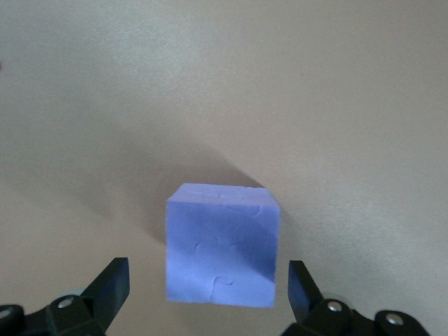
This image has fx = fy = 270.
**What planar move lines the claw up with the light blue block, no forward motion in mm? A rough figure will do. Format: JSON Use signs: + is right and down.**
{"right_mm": 9, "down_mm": -34}

